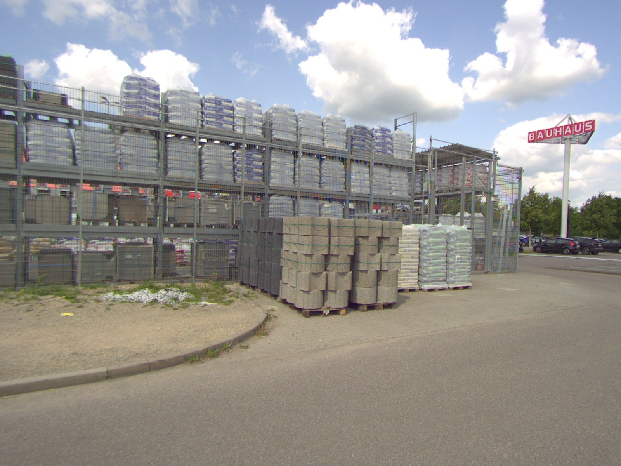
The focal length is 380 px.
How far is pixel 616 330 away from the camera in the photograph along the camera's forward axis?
5.97 meters

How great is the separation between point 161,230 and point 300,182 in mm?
4153

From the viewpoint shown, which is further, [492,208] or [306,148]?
[492,208]

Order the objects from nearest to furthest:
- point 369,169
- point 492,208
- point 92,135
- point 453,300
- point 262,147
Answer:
point 453,300 < point 92,135 < point 262,147 < point 369,169 < point 492,208

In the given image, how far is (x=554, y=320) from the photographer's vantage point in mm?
6509

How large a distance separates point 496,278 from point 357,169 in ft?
18.2

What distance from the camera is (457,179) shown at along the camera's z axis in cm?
1629

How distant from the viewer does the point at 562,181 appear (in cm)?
6916

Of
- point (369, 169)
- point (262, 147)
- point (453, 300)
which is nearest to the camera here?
point (453, 300)

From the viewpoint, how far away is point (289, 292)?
6.81 m

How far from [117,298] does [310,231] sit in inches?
143

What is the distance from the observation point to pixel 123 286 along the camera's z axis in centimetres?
792

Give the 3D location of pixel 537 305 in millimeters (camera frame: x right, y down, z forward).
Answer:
(4761, 1453, 7943)

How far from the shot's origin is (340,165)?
39.5 ft

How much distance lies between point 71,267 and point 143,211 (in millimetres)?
1948

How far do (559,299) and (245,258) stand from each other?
7281 mm

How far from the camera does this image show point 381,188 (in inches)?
508

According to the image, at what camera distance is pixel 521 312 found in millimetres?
7212

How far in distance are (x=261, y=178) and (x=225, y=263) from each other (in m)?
2.52

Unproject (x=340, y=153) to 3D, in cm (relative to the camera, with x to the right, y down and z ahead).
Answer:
(94, -235, 1188)

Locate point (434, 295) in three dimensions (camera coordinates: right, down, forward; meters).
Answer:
(2.80, 1.35, 8.53)

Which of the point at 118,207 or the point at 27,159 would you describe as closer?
the point at 27,159

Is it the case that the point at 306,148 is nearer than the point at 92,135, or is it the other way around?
the point at 92,135
